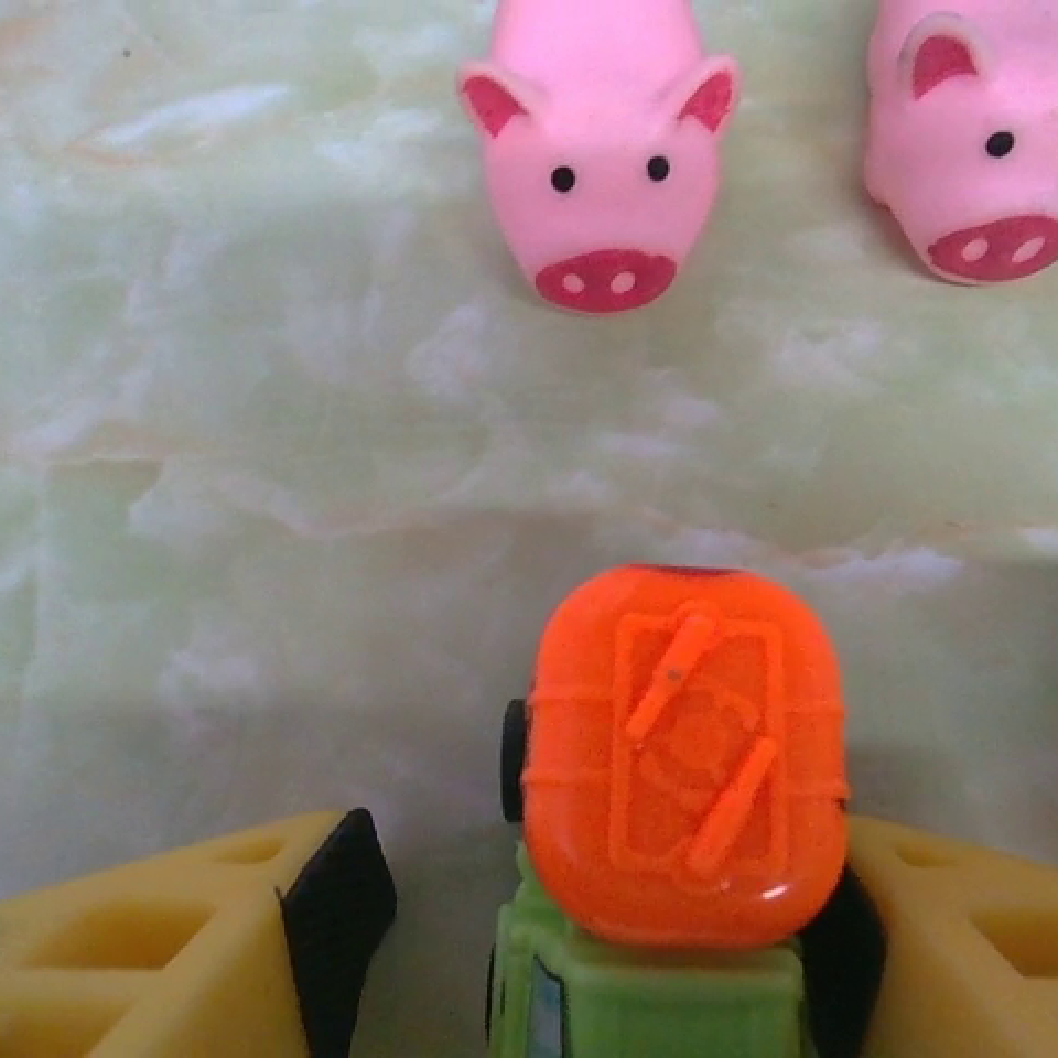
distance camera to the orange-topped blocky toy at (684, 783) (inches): 3
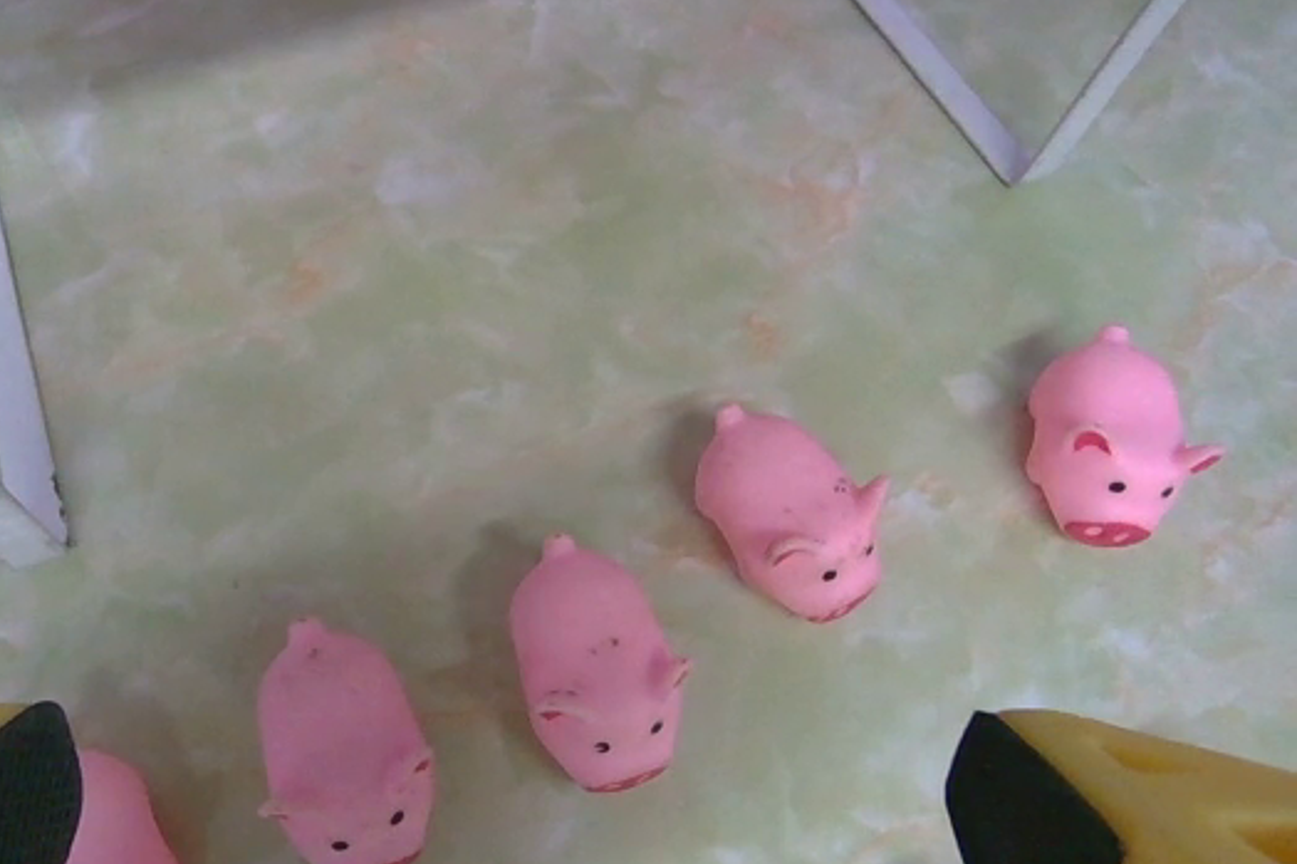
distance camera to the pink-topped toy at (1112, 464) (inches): 8
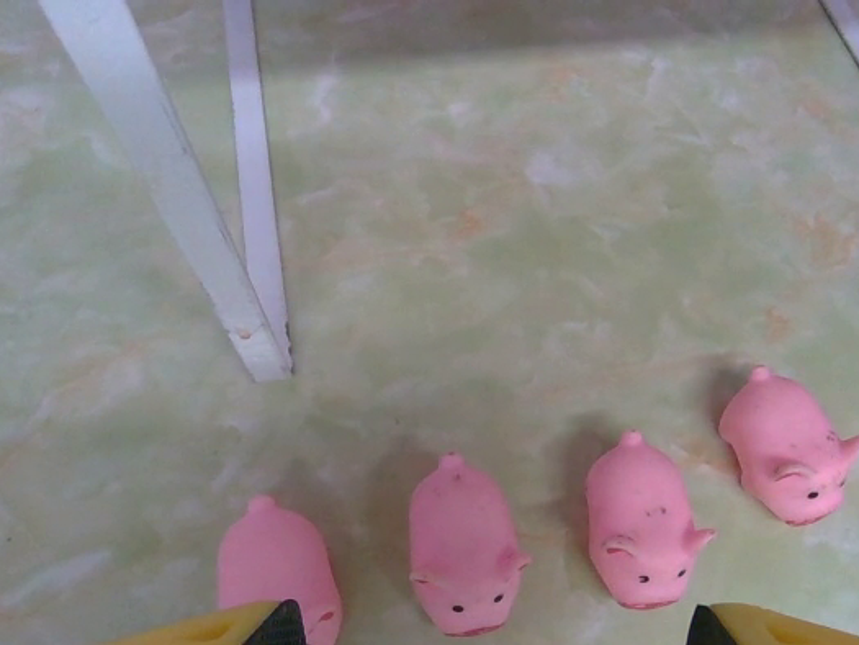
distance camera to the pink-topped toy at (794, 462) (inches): 8
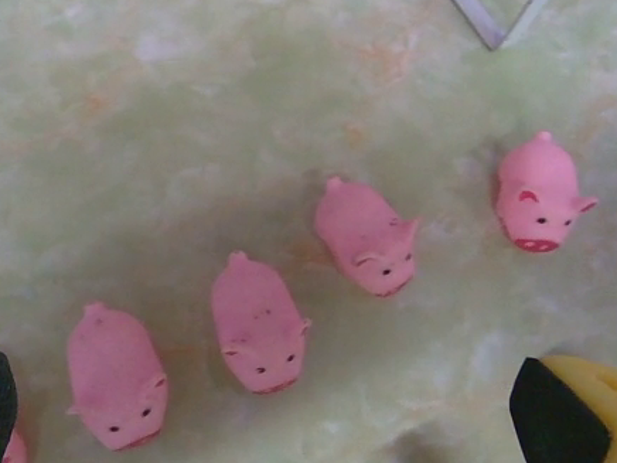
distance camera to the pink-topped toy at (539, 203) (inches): 9
